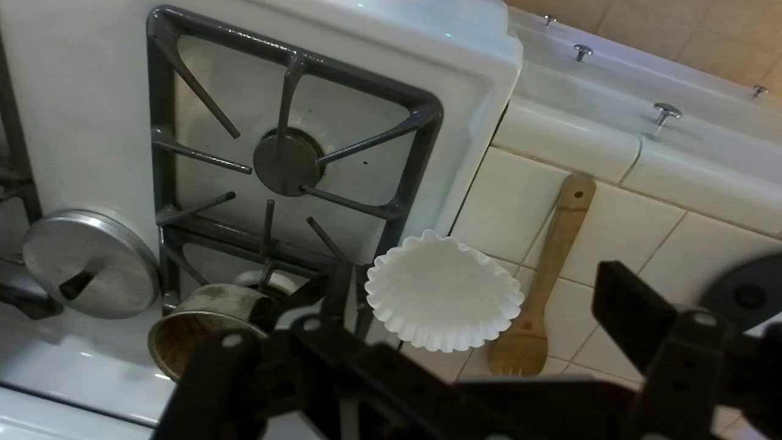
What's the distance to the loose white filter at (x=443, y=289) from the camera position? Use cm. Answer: 48.7 cm.
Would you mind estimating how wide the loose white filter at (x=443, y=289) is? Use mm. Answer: 148 mm.
